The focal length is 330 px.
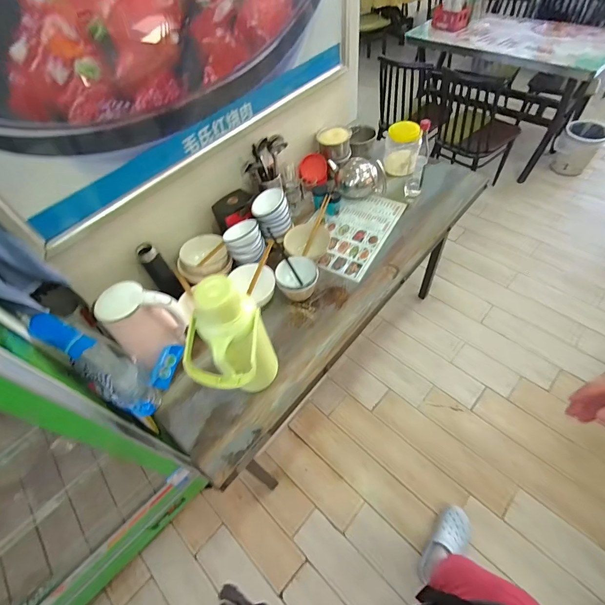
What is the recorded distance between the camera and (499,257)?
2.11 metres

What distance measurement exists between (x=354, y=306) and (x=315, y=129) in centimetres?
72.7

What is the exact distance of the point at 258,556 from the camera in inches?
51.70

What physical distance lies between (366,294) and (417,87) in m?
1.64

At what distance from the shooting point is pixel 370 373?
68.13 inches

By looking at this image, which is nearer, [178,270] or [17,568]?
[178,270]

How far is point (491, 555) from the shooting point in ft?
4.03

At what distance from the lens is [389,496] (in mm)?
1399

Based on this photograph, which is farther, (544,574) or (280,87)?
(544,574)

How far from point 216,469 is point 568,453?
1.40 meters

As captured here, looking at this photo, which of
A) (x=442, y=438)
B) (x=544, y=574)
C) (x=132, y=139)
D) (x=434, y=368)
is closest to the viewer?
(x=132, y=139)

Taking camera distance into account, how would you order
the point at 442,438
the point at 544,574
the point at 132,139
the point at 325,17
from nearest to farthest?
1. the point at 132,139
2. the point at 325,17
3. the point at 544,574
4. the point at 442,438

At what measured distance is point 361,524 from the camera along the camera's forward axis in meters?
1.32

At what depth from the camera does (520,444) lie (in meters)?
1.45

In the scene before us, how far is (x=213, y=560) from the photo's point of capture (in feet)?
4.31

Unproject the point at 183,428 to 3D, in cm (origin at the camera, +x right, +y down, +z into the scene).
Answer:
(-31.6, 33.5, 88.5)

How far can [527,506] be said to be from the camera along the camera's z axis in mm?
1279

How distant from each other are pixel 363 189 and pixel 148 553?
166.4cm

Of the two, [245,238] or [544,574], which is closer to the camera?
[245,238]

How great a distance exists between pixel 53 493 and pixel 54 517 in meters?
0.61

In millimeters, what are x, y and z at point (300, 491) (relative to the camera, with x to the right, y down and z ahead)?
(-9, 802, 1414)

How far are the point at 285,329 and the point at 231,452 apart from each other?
369 millimetres

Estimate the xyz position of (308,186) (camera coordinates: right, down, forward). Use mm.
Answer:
(24, -451, 1295)
